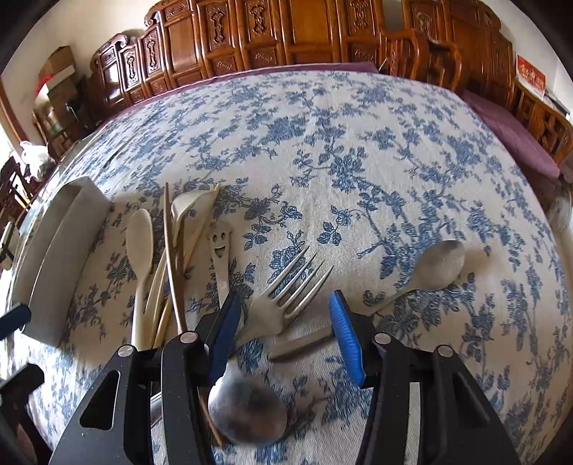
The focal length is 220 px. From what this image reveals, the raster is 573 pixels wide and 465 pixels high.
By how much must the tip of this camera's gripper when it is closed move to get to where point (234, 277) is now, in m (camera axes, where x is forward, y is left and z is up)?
(0.016, 0.036, 0.013)

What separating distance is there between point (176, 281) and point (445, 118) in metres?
0.405

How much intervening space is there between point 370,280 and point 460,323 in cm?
7.3

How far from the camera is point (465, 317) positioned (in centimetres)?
10.4

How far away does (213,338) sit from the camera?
3.10 inches

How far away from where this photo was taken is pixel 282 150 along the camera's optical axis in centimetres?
21.3

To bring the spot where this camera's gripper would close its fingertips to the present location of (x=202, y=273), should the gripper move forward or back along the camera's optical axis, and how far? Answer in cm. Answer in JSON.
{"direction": "forward", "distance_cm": 2.0}

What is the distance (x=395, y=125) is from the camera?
0.732ft

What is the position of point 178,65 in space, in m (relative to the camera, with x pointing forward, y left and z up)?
(0.850, 0.615, 1.010)

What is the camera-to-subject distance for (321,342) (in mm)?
115

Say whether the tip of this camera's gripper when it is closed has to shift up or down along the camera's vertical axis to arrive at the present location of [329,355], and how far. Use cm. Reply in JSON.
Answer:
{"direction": "down", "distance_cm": 2.7}

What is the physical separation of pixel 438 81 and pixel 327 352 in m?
0.807

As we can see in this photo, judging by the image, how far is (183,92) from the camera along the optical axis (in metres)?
0.440

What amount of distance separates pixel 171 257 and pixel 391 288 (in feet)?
0.494

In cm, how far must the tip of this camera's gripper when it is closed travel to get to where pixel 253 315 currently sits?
2.3

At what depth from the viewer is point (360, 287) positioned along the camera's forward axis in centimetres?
13.0

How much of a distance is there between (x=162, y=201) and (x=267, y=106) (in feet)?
0.672

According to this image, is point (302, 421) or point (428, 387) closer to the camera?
point (428, 387)

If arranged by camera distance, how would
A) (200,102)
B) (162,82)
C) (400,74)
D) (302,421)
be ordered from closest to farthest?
(302,421), (200,102), (400,74), (162,82)

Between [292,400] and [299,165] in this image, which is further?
[299,165]

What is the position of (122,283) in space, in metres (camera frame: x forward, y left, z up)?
(0.154, 0.144, -0.037)

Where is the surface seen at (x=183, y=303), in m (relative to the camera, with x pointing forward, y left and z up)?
(0.135, 0.069, -0.043)

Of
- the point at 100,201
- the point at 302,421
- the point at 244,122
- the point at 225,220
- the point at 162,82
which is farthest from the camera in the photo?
the point at 162,82

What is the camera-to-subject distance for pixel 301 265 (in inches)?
5.63

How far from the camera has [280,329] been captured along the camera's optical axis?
12.3cm

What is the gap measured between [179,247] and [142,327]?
0.067 metres

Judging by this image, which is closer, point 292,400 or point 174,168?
point 292,400
